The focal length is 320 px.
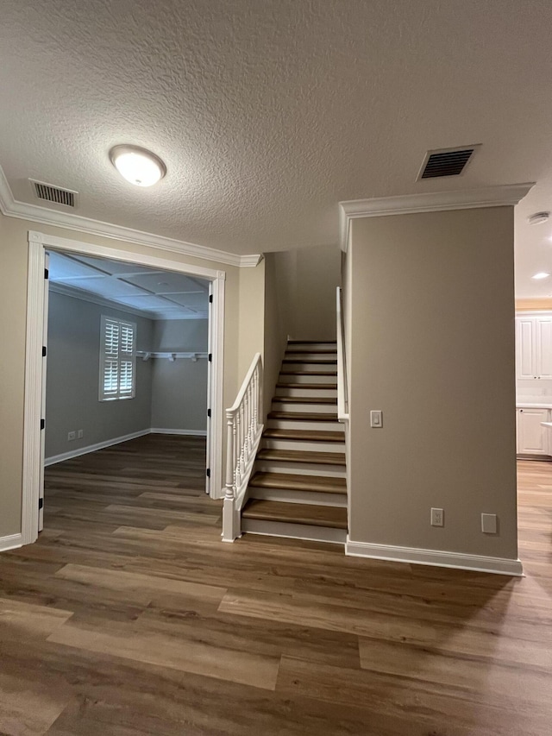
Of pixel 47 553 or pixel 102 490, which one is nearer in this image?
pixel 47 553

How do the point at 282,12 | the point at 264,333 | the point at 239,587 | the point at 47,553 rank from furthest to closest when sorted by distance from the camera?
the point at 264,333 > the point at 47,553 > the point at 239,587 > the point at 282,12

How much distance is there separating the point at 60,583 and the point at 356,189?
324 centimetres

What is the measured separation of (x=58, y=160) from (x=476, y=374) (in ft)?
9.98

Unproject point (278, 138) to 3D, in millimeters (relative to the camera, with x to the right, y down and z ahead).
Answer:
(12, -1229, 1734)

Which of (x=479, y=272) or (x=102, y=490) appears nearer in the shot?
(x=479, y=272)

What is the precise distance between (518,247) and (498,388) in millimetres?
1850

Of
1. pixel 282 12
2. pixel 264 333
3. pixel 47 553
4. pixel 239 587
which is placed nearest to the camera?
pixel 282 12

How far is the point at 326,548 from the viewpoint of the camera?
251cm

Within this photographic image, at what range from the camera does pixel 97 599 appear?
6.30 ft

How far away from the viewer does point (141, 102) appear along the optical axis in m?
1.50

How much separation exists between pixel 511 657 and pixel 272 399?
2.83m

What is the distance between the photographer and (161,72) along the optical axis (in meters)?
1.35

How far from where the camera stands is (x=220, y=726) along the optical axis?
1.22 metres

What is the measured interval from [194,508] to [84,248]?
8.56 feet

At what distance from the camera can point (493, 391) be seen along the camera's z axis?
2252 millimetres

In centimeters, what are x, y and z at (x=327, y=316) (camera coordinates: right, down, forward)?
(94, -95, 591)

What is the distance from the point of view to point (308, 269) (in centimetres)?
568

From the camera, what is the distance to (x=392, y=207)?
237cm

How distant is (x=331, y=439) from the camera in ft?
10.7

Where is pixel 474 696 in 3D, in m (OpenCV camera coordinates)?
(0.83, 1.37, 1.35)

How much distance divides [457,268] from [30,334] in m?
3.28

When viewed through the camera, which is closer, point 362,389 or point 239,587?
point 239,587
